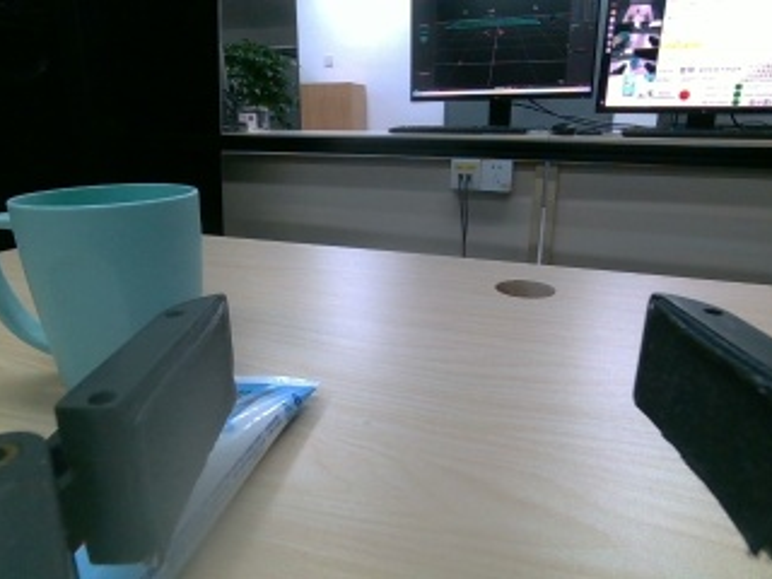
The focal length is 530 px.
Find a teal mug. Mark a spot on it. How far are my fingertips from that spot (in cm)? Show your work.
Where the fingertips would meet: at (431, 319), depth ≈ 11.2 cm
Teal mug: at (107, 237), depth ≈ 23.2 cm
Ahead = object depth − fingertip depth = 23.2 − 11.2 = 12.0 cm
Right of the fingertips ≈ -13.5 cm
Down from the fingertips ≈ -2.9 cm
Total distance = √(ahead² + right² + down²) = √(12.0² + (-13.5)² + (-2.9)²) = 18.3 cm
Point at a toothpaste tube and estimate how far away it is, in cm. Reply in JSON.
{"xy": [271, 394], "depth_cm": 24.2}
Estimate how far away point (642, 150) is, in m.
1.017
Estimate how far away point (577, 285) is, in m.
0.452
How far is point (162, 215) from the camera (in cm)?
24.3
